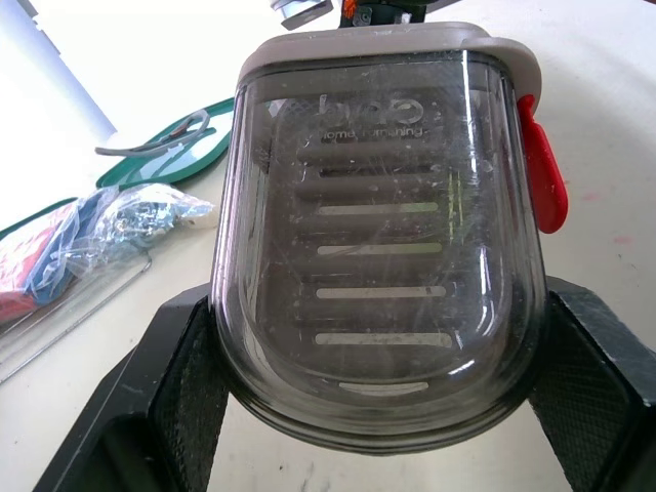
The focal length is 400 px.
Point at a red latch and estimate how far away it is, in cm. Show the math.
Position in the image: (539, 163)
Opposite edges: (530, 95), (556, 231)
Apparent span = sqrt((556 - 530)^2 + (231 - 95)^2) = 138 px
Actual span ≈ 3.3 cm
Depth = focal length * actual span / apparent span = 400 * 3.3 / 138 = 9.6 cm
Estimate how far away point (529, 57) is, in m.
0.088
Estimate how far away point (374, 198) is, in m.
0.080
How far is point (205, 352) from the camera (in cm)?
7.6
